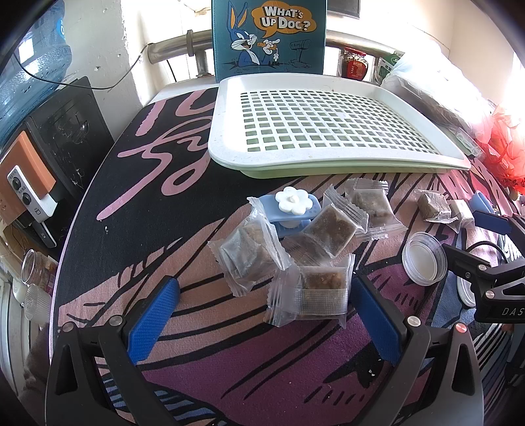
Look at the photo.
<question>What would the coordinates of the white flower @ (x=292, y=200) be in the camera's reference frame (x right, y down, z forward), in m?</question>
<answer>(0.017, -0.012, 0.118)</answer>
